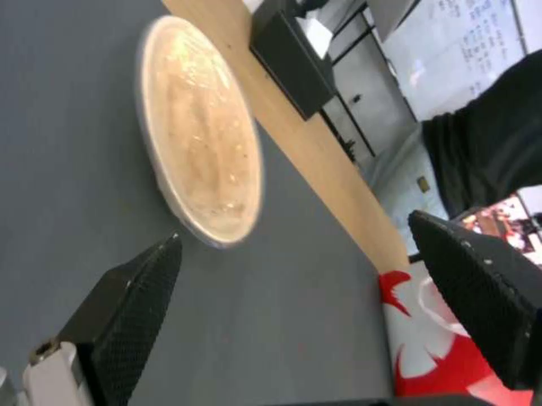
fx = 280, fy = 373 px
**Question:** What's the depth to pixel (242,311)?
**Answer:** 0.32 m.

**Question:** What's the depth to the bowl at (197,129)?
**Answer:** 0.32 m.

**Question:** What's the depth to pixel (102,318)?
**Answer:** 0.07 m.

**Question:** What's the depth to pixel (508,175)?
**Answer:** 0.98 m.

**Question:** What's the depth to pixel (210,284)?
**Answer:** 0.30 m.

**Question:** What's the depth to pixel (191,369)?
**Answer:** 0.25 m.

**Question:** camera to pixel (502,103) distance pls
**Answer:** 0.96 m.

